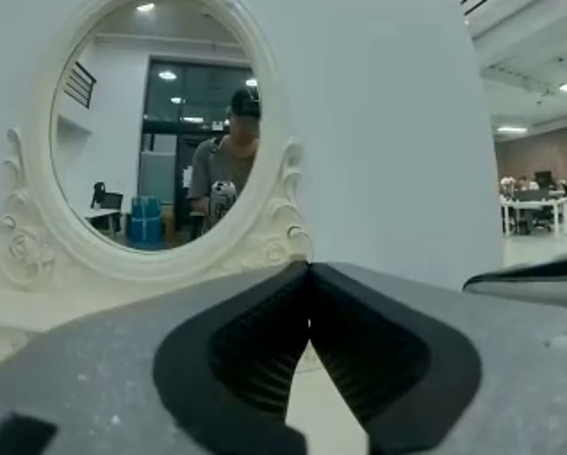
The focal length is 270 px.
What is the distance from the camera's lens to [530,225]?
4402 millimetres

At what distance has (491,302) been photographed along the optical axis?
71 millimetres

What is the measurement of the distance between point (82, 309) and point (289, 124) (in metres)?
0.561

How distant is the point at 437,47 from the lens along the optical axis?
2.128 feet

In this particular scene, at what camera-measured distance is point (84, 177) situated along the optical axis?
0.491m

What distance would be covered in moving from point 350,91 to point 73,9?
2.220 ft

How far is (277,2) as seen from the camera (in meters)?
0.496

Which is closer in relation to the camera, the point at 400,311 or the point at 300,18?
the point at 400,311

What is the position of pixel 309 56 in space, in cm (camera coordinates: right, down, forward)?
(5.7, -39.8, 54.0)

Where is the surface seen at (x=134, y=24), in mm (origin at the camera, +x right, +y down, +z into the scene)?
(-361, -431, 456)

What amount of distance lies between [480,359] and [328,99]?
24.18 inches

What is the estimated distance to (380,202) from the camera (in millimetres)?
638

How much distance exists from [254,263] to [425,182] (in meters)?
0.490

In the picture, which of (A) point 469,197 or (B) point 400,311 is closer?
(B) point 400,311

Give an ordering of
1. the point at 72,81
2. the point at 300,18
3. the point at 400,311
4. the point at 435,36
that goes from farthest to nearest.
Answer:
1. the point at 435,36
2. the point at 300,18
3. the point at 72,81
4. the point at 400,311

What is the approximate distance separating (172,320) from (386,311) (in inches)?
2.37

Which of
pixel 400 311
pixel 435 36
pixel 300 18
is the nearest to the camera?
pixel 400 311

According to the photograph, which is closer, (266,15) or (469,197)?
(266,15)

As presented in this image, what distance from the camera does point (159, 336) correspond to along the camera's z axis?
0.070 m

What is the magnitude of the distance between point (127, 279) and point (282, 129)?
41.5 cm

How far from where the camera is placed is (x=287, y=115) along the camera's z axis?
1.723 feet

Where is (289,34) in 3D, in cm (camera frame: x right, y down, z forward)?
(0.8, -44.5, 51.9)

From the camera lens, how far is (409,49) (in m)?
0.617
